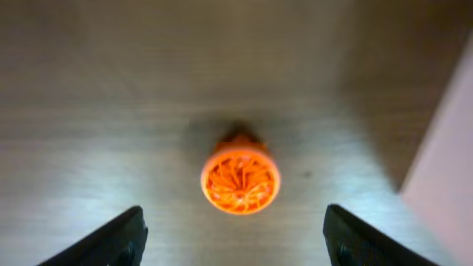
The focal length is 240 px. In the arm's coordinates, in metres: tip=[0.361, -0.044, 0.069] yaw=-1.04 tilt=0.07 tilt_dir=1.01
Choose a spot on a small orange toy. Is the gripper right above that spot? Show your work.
Small orange toy: at (240, 179)
Spot straight below the gripper: (239, 153)
Gap right in the image ≈ 0.001 m
Gap up in the image ≈ -0.017 m
Image right, in the arm's axes = (cos(yaw), sin(yaw)) = (cos(-1.04), sin(-1.04)) = (0.506, -0.862)
Image up, in the arm's axes = (-sin(yaw), cos(yaw)) = (0.862, 0.506)
Move = gap right × image right + gap up × image up = 0.001 × (0.506, -0.862) + (-0.017) × (0.862, 0.506) = (-0.014, -0.009) m
New position = tip + move = (0.361, -0.044) + (-0.014, -0.009) = (0.347, -0.053) m
Distance to move = √((-0.014)² + (-0.009)²) = 0.017 m
Lined up (within 0.02 m)? 0.017 < 0.02, so yes
